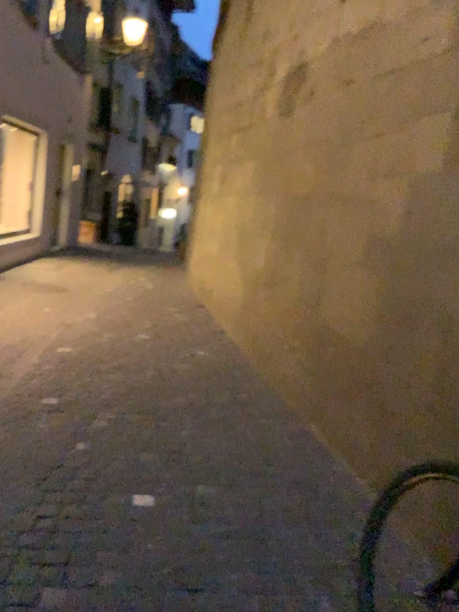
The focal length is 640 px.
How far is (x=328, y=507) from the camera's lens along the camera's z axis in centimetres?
289

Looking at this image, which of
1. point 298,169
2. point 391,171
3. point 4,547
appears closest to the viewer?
point 4,547

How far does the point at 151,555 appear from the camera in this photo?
2.41 meters

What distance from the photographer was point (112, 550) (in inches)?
95.4

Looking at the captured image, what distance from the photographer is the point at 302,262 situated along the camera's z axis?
4092 mm

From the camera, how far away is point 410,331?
9.08ft

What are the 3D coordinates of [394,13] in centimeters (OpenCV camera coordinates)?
(85, -151, 323)

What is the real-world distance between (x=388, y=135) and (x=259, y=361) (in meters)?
2.12

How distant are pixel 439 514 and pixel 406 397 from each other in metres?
0.99

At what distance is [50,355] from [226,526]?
2.66m

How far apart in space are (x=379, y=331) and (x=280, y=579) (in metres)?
1.22

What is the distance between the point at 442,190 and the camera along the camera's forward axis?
2.63 meters

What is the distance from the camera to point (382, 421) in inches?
115

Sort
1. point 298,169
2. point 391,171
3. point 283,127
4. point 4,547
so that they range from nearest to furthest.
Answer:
point 4,547, point 391,171, point 298,169, point 283,127

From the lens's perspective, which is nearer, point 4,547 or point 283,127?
point 4,547

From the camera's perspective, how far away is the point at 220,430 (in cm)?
371

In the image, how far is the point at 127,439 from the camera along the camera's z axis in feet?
11.4

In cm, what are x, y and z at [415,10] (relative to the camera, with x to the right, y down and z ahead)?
(90, -142, 302)

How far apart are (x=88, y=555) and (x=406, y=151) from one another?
2183 millimetres

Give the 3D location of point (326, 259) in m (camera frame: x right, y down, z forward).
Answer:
(0.56, -0.27, 3.73)

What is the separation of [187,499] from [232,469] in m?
0.40

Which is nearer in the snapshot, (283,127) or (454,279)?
(454,279)

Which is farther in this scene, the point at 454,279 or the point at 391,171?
the point at 391,171
